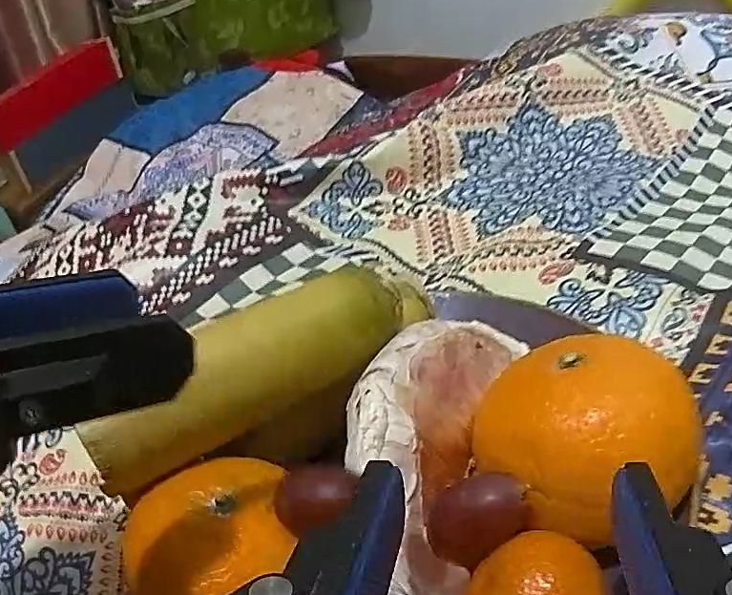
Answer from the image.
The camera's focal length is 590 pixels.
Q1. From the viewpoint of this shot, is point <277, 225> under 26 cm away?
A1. No.

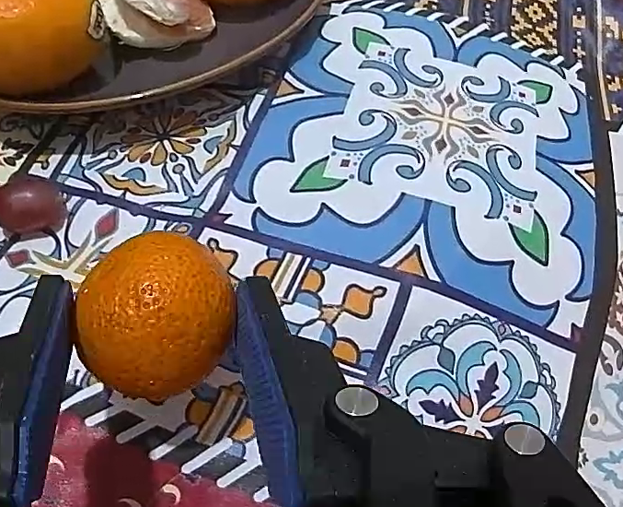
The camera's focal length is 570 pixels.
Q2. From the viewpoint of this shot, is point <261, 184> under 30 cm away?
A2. Yes.

